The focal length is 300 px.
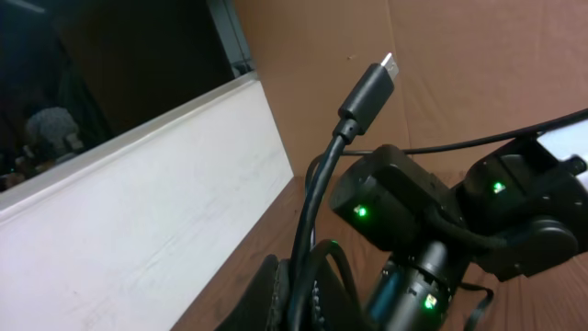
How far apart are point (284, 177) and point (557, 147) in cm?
84.5

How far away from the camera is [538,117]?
26.68 inches

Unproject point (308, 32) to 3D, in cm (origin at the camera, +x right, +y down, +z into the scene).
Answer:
(3.2, -35.6, 79.6)

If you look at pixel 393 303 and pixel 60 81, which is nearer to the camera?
pixel 393 303

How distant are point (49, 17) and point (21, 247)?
0.859 meters

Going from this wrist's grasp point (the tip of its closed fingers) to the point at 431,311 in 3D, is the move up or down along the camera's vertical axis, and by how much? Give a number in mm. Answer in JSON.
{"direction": "down", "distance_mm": 69}

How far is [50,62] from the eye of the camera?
986mm

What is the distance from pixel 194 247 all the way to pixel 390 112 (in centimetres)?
60.6

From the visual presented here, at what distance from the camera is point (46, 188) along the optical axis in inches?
17.23

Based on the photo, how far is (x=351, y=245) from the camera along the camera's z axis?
682 millimetres

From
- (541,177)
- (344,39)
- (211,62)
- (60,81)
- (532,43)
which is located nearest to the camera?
(541,177)

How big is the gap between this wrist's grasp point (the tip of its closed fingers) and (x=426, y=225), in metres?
0.149

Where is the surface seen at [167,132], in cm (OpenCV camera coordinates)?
(-27.0, -6.9, 62.5)

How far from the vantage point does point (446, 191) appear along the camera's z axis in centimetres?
23.1

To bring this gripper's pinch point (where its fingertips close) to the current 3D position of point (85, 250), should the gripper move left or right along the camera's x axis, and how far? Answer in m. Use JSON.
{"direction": "left", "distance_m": 0.341}

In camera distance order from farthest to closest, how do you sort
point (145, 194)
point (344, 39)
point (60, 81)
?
point (60, 81) → point (344, 39) → point (145, 194)

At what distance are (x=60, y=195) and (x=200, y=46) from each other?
0.588 metres

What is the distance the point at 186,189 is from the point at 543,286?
68.5 cm

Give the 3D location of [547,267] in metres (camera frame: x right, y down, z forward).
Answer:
(0.155, 0.063, 0.182)

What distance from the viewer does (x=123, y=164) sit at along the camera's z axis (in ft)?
1.772

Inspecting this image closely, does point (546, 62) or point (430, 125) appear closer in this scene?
point (546, 62)

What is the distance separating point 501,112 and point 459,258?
0.641m

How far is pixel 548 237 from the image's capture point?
0.579 feet

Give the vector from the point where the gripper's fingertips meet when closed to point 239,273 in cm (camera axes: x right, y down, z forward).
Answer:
(-13.3, 21.9, 60.5)

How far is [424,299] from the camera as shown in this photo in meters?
0.210

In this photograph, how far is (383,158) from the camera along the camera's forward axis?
20.6 cm

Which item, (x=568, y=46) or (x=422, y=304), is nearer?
(x=422, y=304)
